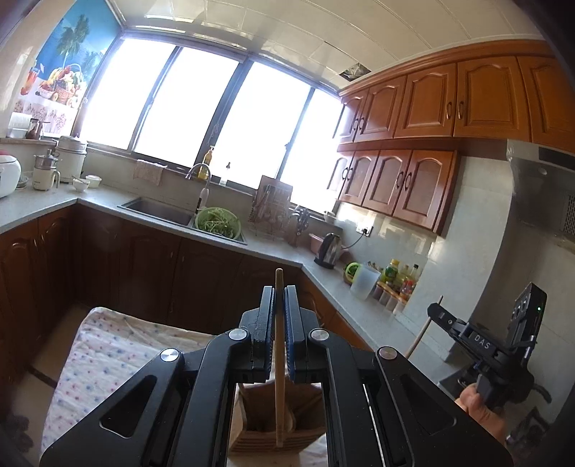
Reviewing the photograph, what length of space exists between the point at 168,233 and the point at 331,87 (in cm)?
188.3

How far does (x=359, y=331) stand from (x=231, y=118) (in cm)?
177.2

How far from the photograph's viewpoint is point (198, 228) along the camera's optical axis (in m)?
1.316

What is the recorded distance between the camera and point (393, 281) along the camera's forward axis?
1.214 m

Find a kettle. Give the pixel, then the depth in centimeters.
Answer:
(329,249), 142.0 centimeters

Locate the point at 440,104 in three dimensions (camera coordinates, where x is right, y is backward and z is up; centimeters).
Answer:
(81.8, -72.9, 65.5)

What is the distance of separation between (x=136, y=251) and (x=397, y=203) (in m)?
1.456

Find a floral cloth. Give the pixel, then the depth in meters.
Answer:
[107,352], 0.309 meters

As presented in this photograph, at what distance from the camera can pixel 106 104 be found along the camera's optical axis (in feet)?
4.152

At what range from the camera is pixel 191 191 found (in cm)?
153.6

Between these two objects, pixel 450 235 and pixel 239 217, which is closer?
pixel 450 235

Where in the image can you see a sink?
(157,212)

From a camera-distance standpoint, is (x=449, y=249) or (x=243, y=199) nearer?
(x=449, y=249)

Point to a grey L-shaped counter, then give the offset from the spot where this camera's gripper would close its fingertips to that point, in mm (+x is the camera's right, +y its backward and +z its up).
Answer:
(359, 312), offset (362, -751, -301)

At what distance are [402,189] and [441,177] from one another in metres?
0.259

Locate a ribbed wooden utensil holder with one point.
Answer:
(251, 442)

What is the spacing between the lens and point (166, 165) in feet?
5.164

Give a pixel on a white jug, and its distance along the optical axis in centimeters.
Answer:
(363,283), 107.3 centimeters

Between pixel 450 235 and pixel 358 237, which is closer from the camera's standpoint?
pixel 450 235

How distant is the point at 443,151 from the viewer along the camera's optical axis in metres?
0.817

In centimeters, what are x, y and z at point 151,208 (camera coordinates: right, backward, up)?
(-85.9, -135.1, 19.0)

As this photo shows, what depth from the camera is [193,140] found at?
5.341 ft

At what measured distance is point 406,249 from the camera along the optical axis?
123.6 cm
